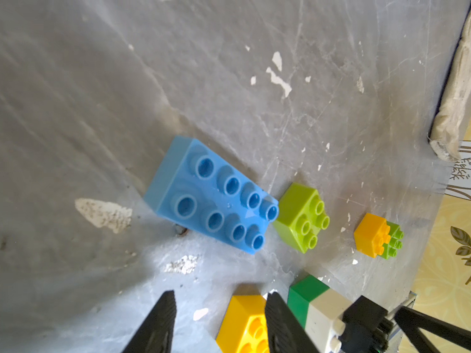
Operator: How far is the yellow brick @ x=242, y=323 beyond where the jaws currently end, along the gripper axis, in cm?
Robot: 1.9
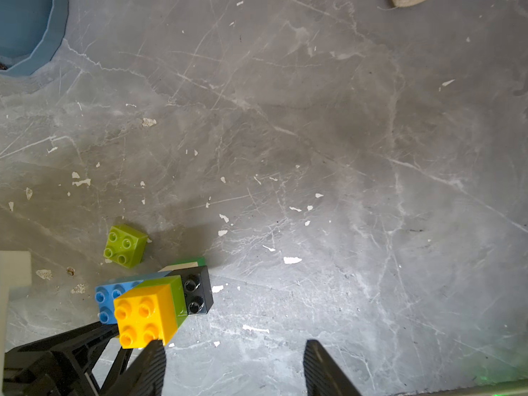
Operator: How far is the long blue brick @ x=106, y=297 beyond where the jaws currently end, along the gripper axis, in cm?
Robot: 8.3
